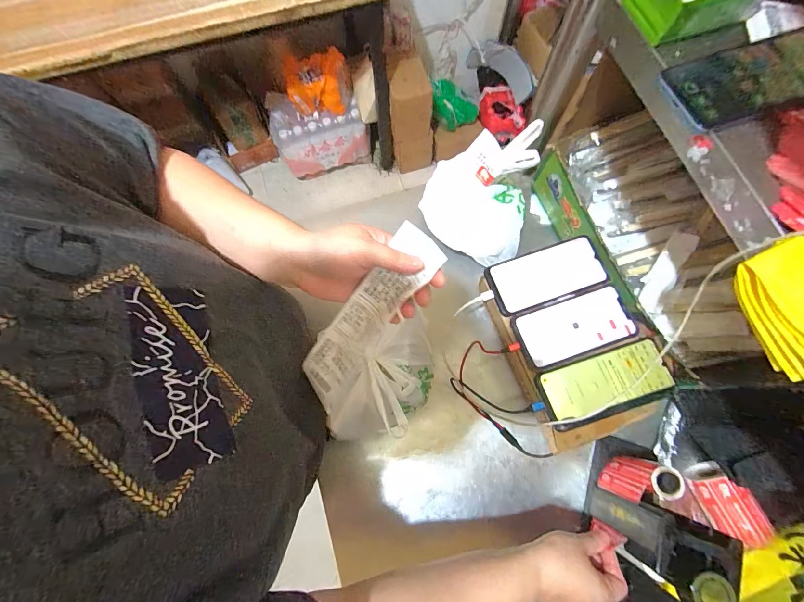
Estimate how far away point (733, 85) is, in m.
0.309
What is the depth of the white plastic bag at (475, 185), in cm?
53.4
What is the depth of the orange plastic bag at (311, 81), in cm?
126.1
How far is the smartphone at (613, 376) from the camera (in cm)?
44.5
